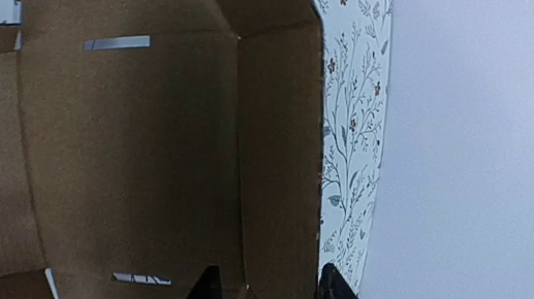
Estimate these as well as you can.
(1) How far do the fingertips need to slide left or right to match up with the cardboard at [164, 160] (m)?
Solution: 0.046m left
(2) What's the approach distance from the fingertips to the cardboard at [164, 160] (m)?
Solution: 0.062m
